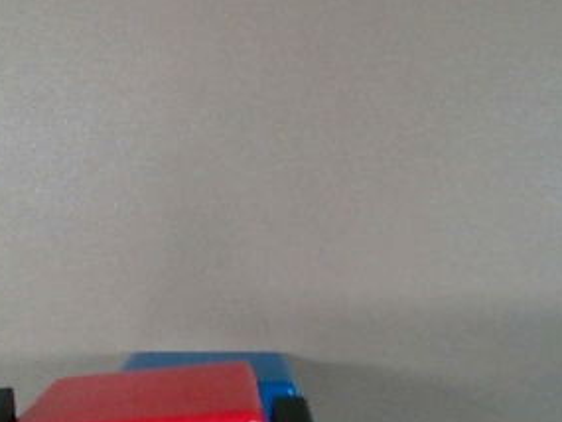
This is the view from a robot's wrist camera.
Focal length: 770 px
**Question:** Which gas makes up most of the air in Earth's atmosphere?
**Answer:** Nitrogen makes up most of the air, at about 78 percent.

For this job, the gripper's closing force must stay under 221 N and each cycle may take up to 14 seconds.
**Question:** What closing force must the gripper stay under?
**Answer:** 221 N

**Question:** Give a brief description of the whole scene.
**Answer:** A plain, light grey surface fills most of the view. At the bottom edge, a smooth red block-like object sits in front of a blue one, with dark tips that look like gripper fingers on either side.

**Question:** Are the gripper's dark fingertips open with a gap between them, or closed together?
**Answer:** Open, with a gap

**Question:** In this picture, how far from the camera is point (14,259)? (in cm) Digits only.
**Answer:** 24.0

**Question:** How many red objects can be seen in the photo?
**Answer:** One

